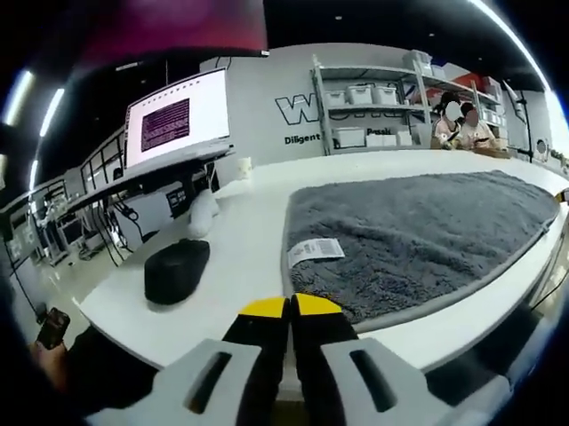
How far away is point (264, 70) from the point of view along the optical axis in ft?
7.591

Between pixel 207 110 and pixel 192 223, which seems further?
pixel 207 110

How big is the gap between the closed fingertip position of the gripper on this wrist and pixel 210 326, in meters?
0.064

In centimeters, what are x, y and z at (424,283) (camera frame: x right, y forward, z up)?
(9.9, 10.3, -5.2)

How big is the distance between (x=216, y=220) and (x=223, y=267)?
0.163m

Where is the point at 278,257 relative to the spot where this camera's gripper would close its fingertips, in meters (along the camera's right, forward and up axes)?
(-0.007, 0.060, 0.005)

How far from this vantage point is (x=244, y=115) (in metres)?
2.576

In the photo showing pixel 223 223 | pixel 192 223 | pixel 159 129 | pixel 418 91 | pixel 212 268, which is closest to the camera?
pixel 212 268

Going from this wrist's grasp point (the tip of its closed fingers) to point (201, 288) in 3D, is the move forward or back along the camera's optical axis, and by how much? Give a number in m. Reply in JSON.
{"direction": "forward", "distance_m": 0.027}

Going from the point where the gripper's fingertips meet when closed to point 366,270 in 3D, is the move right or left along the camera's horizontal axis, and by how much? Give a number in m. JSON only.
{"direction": "right", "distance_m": 0.065}

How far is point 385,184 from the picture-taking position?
0.344 metres

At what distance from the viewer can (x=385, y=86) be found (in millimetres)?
2301

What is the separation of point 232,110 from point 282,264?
300.4 cm

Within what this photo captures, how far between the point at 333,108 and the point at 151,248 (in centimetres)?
237.1

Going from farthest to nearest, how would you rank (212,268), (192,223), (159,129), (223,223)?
(159,129), (223,223), (192,223), (212,268)

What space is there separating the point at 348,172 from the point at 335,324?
0.497 meters

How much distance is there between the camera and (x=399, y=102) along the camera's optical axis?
2356 millimetres

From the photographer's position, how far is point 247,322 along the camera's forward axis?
0.077 metres

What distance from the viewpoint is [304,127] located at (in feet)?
8.682

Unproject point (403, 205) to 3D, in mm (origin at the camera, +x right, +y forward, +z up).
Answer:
(167, 236, 10)

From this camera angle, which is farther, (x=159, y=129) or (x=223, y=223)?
(x=159, y=129)

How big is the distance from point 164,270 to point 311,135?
9.415 feet

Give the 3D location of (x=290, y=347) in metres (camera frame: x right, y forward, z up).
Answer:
(0.001, 0.088, -0.078)

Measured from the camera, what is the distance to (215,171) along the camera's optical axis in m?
2.816

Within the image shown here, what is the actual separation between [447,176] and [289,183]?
42.8 centimetres

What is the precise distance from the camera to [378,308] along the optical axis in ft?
0.321
